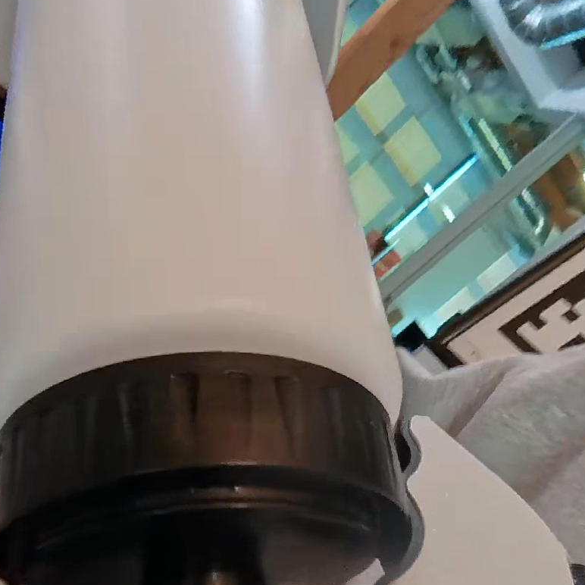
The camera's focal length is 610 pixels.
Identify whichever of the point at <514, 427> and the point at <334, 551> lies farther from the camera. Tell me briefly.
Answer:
I'd go with the point at <514, 427>.
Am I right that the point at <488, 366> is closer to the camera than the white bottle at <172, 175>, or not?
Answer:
no
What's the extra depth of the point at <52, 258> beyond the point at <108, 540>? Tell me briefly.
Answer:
2.1 centimetres more distance.
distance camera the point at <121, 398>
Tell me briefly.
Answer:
7.7 centimetres, roughly.
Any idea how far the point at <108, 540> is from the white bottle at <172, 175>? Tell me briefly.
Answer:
It's about 5.7 centimetres.
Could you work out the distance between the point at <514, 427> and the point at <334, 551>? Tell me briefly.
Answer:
Estimated: 33.8 centimetres.
